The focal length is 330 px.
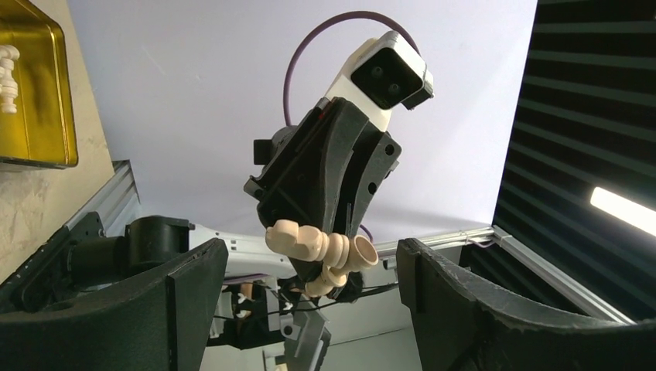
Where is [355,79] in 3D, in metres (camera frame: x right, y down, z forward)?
(0.016, -0.080, 0.243)

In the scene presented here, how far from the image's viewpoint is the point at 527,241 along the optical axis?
269.2 centimetres

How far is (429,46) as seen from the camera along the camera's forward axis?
28.74 inches

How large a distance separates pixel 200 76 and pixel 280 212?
0.53 meters

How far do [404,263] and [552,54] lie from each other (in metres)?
2.72

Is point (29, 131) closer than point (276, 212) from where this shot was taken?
No

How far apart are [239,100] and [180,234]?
33.5cm

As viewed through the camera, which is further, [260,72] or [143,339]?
[260,72]

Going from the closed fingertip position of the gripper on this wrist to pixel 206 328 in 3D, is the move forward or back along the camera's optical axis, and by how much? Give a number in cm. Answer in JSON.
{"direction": "back", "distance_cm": 2.5}

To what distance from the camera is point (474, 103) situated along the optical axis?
814mm

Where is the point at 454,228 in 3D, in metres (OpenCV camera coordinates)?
(0.352, 0.115, 0.961)

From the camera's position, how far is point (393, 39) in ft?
0.72

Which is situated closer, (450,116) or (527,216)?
(450,116)

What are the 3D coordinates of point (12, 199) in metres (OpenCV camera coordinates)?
(-0.349, 0.012, 0.358)

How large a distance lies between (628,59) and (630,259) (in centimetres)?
113.6

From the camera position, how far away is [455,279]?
95 millimetres

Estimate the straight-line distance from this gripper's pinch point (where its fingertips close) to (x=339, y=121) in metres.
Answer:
0.10

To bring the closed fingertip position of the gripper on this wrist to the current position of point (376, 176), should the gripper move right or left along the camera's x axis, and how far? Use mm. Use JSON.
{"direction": "right", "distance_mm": 38}

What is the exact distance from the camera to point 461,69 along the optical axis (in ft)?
2.52

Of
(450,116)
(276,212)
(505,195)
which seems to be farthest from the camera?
(505,195)

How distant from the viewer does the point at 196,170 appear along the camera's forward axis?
71.7 centimetres

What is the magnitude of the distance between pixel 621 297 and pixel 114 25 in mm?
2772

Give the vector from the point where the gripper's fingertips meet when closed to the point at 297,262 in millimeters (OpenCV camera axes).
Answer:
(-11, 14, 27)

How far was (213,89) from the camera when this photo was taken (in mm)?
661

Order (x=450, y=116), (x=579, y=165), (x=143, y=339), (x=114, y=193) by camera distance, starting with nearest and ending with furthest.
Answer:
(x=143, y=339), (x=114, y=193), (x=450, y=116), (x=579, y=165)

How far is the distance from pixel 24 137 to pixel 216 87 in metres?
0.34

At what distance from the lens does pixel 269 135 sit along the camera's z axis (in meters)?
0.72
